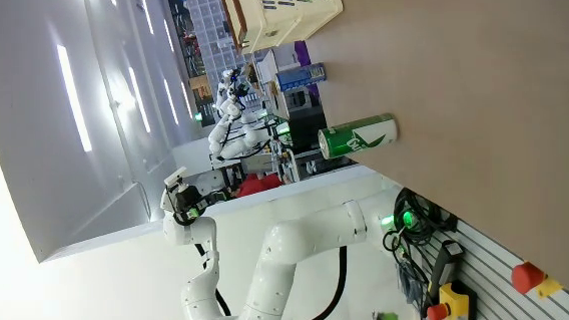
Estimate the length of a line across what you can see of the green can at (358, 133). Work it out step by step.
Actual size: about 4.9 cm
Opposite edges: (355, 121), (362, 150)
Size in the image = sqrt((362 - 355)^2 + (150 - 121)^2) = 30 px
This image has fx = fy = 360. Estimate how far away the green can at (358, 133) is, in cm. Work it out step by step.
Distance from the camera = focal length * actual size / size in the image = 360 * 4.9 / 30 = 58.8 cm
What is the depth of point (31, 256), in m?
1.919
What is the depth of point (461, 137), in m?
0.390
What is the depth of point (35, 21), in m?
2.214
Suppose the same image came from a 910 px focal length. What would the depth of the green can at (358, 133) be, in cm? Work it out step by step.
Distance from the camera = focal length * actual size / size in the image = 910 * 4.9 / 30 = 148.6 cm
